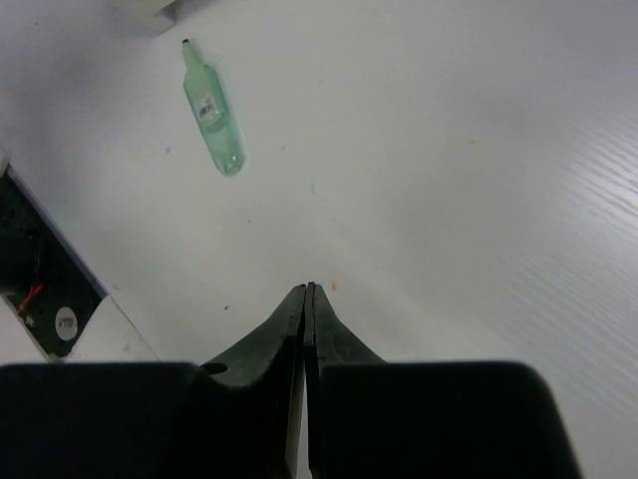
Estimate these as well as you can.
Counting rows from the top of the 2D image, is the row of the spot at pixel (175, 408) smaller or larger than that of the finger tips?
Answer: larger
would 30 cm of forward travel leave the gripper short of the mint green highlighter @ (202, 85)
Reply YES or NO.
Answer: NO
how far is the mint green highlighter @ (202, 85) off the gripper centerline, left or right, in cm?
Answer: 7.9 cm to the left
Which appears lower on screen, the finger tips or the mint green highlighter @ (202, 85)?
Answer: the finger tips
